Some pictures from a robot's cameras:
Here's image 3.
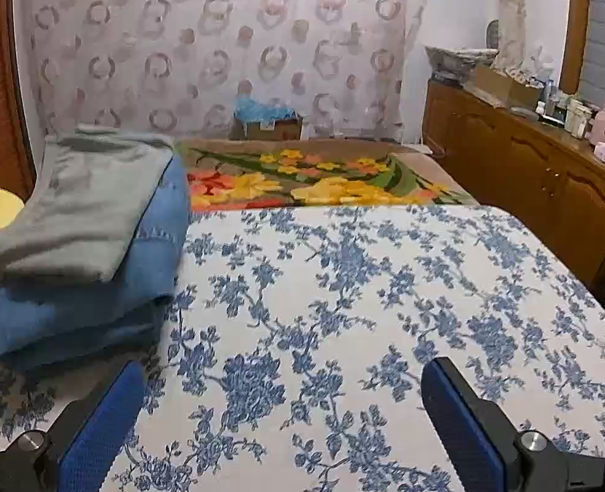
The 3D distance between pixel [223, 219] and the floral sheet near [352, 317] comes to 208 millimetres.
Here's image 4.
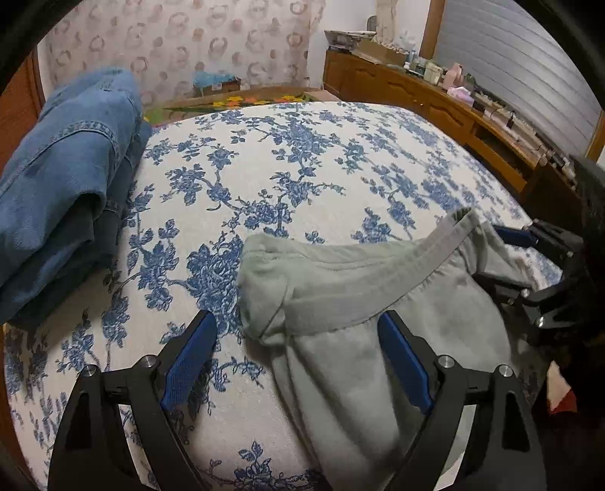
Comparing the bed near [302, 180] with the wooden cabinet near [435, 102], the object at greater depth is the wooden cabinet.
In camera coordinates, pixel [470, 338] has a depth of 108 millimetres.
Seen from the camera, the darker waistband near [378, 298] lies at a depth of 115 millimetres.
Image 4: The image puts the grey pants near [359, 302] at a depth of 109 millimetres.
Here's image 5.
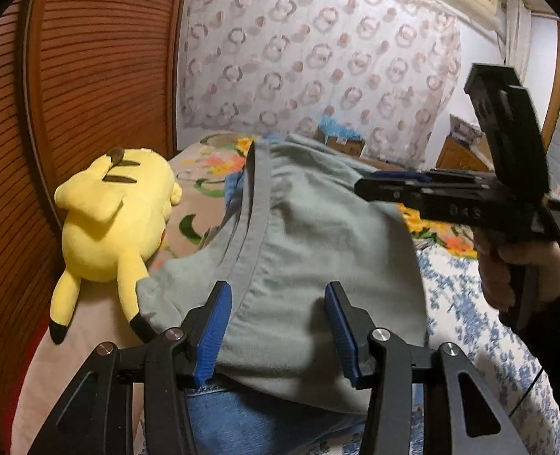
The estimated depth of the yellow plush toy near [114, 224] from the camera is 343 millimetres.
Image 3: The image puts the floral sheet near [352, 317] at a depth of 324 millimetres.
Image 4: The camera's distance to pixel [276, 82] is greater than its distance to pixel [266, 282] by 1438 millimetres.
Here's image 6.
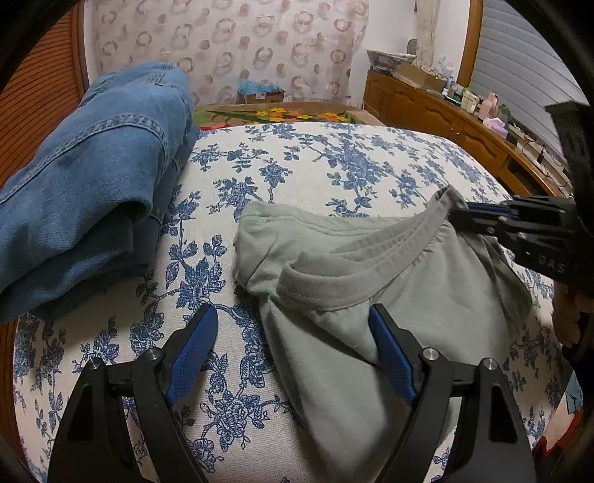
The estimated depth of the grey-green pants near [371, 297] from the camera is 111 millimetres.
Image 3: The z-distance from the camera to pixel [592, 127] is 1258 millimetres.
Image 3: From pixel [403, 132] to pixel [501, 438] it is 2343 millimetres.
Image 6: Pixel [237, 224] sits 159 millimetres from the camera.
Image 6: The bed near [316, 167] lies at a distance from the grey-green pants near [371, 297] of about 146 millimetres.
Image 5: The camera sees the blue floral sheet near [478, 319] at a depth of 227 millimetres.
